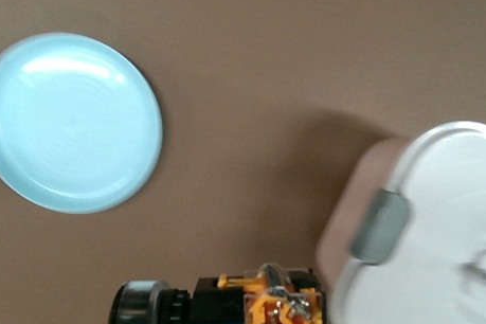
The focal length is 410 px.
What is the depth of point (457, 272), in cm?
37.6
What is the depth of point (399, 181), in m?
0.351
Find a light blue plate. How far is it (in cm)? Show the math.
Position in the image: (69, 122)
Edge pixels: (20, 194), (115, 52)
Span in pixels = sqrt((115 - 20)**2 + (194 - 52)**2) = 171 px
Physical span ~ 18.5 cm
Distance = focal length * physical span / span in pixels = 410 * 18.5 / 171 = 44.4 cm
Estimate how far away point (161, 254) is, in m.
0.496
